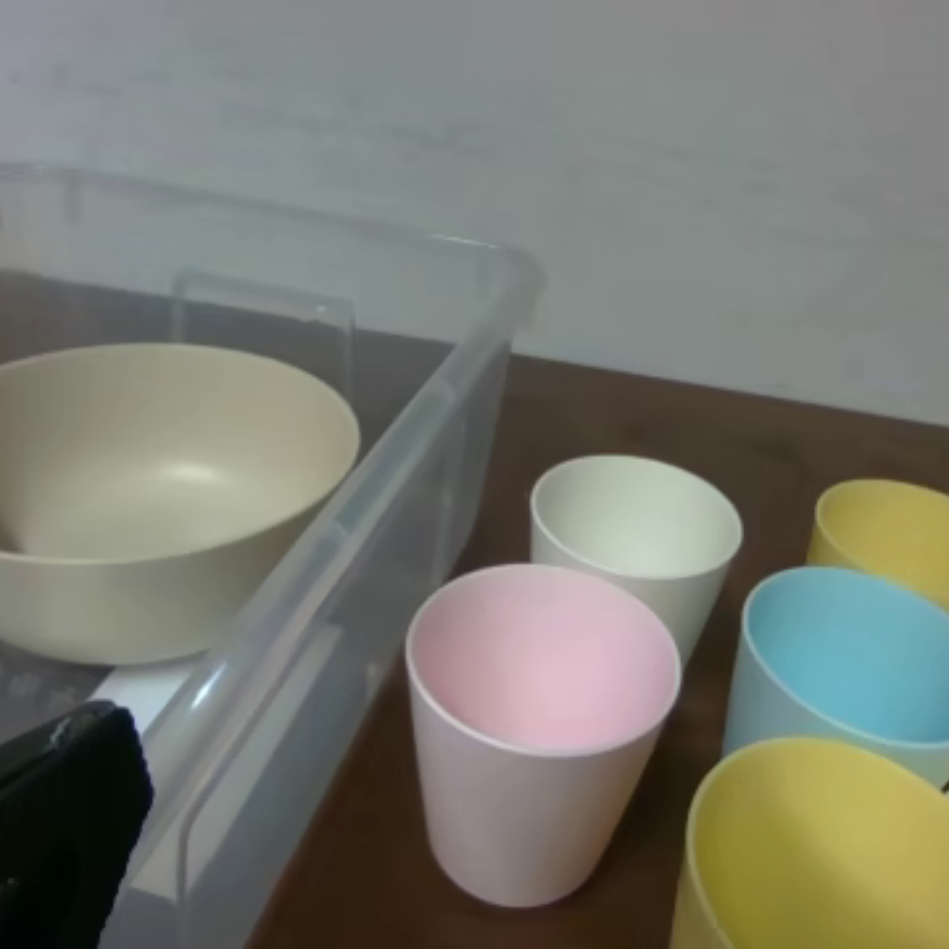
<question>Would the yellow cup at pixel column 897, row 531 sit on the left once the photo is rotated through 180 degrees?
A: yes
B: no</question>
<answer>A</answer>
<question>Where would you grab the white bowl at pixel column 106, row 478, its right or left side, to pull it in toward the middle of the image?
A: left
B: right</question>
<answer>B</answer>
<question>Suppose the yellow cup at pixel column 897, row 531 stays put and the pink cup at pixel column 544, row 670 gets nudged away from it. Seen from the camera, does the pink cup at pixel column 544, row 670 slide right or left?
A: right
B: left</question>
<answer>B</answer>
